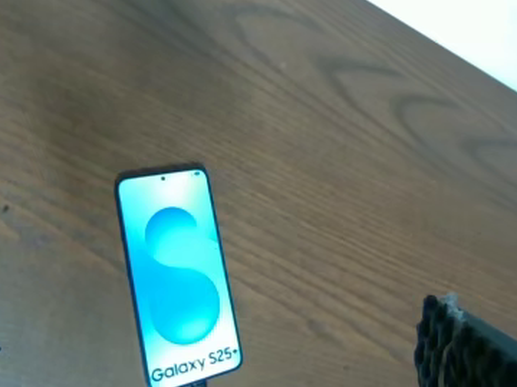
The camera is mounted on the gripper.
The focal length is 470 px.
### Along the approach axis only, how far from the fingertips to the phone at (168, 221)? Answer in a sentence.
In the pointing direction, the distance still to close between the jaws and the phone at (168, 221) is 22.8 cm.

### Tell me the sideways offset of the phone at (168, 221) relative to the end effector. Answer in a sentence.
Lining my fingers up with the phone at (168, 221) takes a sideways move of 3.1 cm left.

